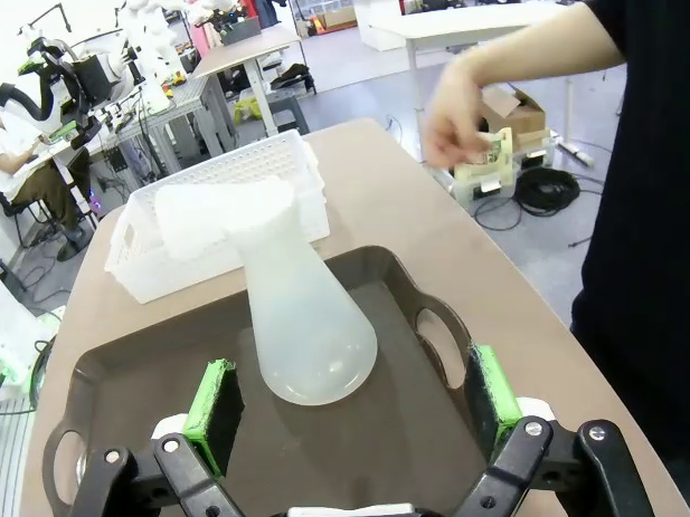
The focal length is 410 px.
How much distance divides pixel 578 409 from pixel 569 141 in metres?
2.45

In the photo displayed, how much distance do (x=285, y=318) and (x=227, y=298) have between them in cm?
16.5

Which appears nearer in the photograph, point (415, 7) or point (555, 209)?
point (555, 209)

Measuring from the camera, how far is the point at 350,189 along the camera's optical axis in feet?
1.88

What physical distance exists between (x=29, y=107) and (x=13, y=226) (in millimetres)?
3550

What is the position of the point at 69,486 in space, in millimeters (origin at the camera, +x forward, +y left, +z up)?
(287, 274, -223)

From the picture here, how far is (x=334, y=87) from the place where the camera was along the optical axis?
3960mm

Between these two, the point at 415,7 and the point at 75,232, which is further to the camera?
the point at 415,7

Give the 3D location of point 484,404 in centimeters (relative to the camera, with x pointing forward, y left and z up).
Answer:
(10.5, -4.0, -4.1)

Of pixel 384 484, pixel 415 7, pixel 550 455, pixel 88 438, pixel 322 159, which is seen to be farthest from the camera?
pixel 415 7

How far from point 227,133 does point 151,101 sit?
690 millimetres

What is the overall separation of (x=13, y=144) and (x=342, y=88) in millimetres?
3064

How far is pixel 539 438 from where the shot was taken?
78 millimetres

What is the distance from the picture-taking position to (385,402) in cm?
30.6

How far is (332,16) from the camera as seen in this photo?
18.707 ft

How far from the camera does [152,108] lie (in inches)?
79.12

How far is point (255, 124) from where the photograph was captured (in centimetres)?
354.7

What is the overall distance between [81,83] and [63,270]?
264.0cm

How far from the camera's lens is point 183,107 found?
2.01 metres

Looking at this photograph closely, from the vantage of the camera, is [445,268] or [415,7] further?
[415,7]

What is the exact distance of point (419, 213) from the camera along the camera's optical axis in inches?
19.48

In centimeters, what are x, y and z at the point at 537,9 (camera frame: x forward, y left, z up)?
(177.1, -106.5, 139.9)

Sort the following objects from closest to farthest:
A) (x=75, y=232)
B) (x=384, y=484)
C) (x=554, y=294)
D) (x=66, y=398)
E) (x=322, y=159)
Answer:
(x=384, y=484), (x=66, y=398), (x=322, y=159), (x=554, y=294), (x=75, y=232)
